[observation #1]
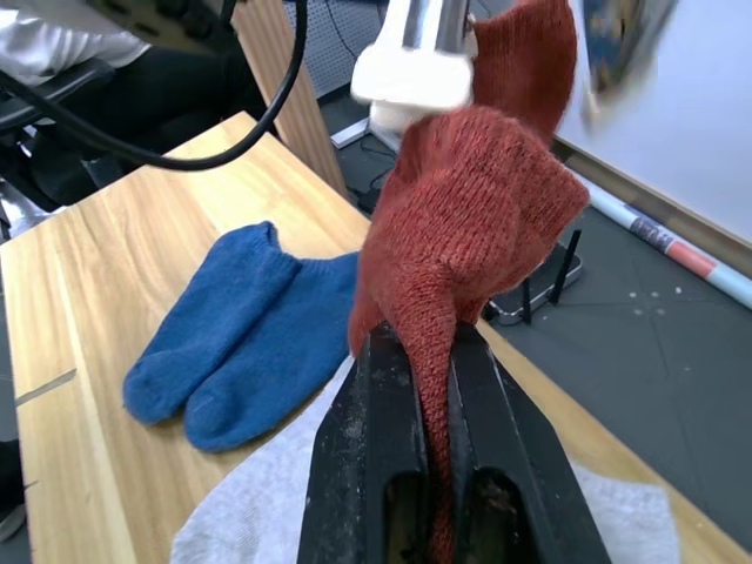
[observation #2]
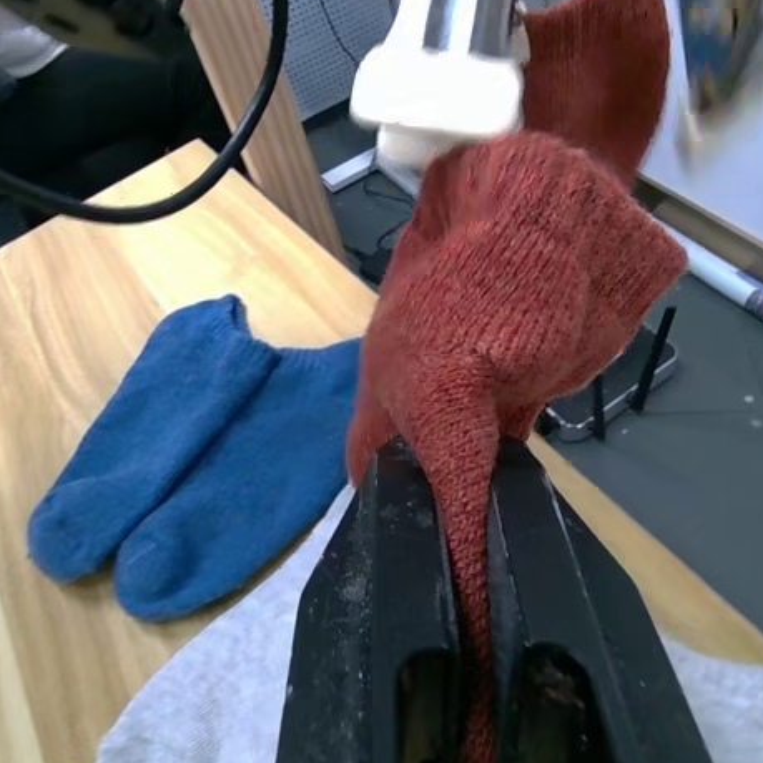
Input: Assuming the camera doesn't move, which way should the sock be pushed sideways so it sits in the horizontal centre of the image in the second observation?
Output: right
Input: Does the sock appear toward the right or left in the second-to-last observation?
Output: left
